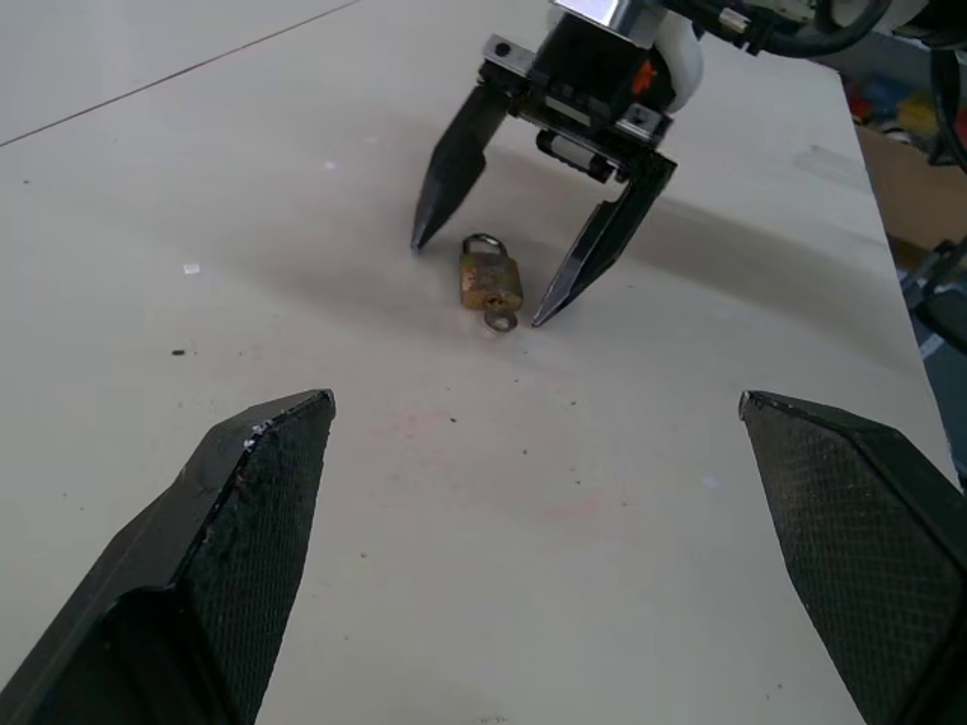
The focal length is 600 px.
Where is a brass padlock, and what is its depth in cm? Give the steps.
Position in the image: (491, 287)
Endpoints: (461, 273), (519, 273)
Span in pixels = 519 - 461 = 58 px
Real span ≈ 2.3 cm
Distance = focal length × real span / span in pixels = 600 × 2.3 / 58 = 23.8 cm
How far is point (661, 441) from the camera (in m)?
0.204
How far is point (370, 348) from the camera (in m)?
0.203
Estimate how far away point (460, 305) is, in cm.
22.8
